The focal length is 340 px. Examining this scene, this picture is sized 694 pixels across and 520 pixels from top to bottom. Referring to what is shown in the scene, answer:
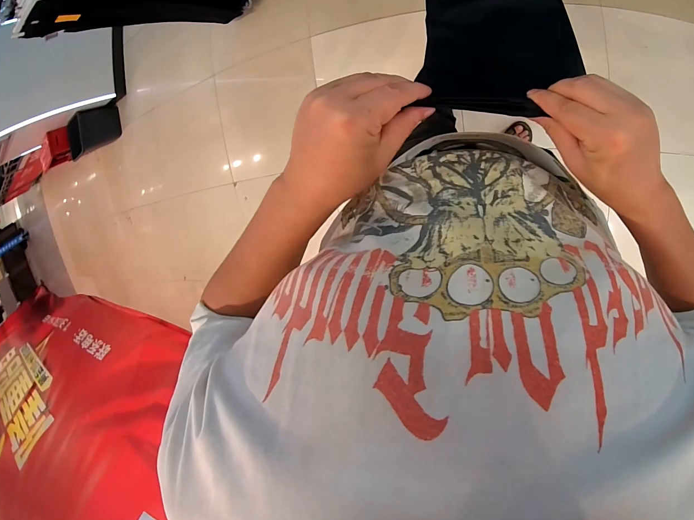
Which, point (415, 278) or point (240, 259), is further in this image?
point (240, 259)

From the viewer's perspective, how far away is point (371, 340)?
0.17 meters

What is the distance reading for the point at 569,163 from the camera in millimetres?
215

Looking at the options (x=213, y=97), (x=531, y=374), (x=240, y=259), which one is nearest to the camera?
(x=531, y=374)

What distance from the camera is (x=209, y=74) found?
1629 mm

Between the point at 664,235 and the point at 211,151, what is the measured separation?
2.01 m

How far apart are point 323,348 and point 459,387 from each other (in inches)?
2.84

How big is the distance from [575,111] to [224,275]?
13.84 inches

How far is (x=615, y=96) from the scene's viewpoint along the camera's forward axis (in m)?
0.16

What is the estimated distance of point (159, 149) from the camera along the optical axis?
1.99 m

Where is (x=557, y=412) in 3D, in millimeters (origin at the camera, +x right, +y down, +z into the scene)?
(88, 68, 116)

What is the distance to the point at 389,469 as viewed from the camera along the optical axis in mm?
118

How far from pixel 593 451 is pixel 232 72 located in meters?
1.98

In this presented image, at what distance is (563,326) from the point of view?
5.76 inches

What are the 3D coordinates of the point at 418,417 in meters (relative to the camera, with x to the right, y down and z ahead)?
(0.028, 0.068, 0.132)

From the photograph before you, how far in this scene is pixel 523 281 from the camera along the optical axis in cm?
17.9

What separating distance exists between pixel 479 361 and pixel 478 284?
0.173 feet

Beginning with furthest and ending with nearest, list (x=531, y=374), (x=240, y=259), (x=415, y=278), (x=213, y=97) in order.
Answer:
(x=213, y=97) > (x=240, y=259) > (x=415, y=278) > (x=531, y=374)

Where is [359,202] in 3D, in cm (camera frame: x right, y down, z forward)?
(1.2, -5.7, 33.4)

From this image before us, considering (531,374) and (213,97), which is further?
(213,97)

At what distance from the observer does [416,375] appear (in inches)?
5.81

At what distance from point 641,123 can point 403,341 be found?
0.21 meters

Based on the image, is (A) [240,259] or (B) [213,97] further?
(B) [213,97]
